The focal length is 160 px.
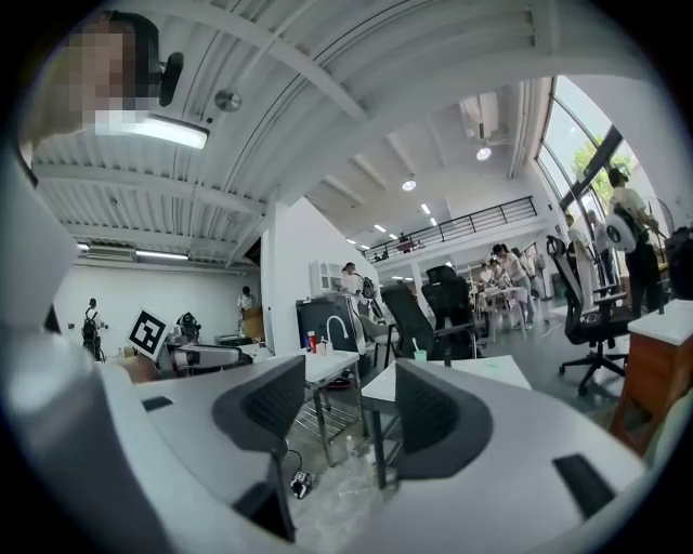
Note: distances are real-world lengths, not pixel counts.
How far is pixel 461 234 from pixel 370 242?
420.4cm

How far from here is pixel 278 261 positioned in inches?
72.51

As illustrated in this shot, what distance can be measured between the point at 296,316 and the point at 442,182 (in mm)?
6987

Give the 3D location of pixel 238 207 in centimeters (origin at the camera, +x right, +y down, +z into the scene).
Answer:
(-158.7, -102.0, 198.3)

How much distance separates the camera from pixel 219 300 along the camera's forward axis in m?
3.636

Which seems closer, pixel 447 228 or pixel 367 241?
pixel 447 228

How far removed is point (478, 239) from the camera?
4.881 metres

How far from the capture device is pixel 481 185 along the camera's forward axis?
4.535 metres

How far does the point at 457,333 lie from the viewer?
1.328 meters

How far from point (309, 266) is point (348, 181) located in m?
4.877

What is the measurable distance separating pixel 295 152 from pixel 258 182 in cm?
70.5

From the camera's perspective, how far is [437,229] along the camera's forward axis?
5924 mm

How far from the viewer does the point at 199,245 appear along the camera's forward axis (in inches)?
106.04

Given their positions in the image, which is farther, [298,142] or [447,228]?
[447,228]

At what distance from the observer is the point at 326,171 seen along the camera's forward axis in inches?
62.57

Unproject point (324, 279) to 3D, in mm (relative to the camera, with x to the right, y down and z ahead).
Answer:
(-496, 39, 3257)

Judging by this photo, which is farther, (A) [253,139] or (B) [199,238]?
(B) [199,238]

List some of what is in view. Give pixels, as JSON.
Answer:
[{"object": "table", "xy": [478, 373]}]
